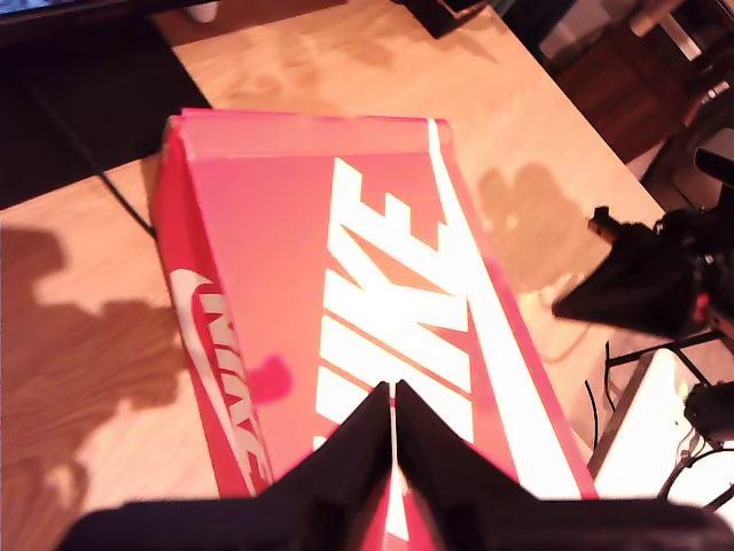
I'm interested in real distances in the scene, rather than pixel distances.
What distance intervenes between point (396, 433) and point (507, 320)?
0.909 ft

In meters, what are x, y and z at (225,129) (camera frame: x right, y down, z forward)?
(-0.094, -0.095, 0.316)

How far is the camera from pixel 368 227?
0.35 m

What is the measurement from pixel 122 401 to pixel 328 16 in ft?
1.43

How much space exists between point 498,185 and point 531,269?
0.10 metres

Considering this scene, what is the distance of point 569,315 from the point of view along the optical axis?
358 millimetres

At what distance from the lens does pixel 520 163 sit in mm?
617

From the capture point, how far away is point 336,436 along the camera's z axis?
0.10 m

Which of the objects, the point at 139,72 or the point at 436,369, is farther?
the point at 139,72

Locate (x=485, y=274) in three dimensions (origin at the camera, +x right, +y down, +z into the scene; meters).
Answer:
(0.078, -0.008, 0.384)

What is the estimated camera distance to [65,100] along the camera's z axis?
0.39 m

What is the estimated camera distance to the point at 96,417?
1.108 ft

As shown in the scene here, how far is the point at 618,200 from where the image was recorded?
26.81 inches

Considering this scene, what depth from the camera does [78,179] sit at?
0.38 m

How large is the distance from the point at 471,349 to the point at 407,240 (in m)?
0.09

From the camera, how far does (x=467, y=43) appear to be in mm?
649

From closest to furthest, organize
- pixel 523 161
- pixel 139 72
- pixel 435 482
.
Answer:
pixel 435 482 → pixel 139 72 → pixel 523 161

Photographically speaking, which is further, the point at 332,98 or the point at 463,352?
the point at 332,98

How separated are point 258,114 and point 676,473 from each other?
0.55 metres

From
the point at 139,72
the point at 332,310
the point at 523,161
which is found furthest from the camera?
the point at 523,161

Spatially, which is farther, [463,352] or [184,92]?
[184,92]

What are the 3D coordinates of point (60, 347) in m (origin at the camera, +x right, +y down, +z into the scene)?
(-0.209, 0.040, 0.342)

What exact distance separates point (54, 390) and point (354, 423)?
12.04 inches
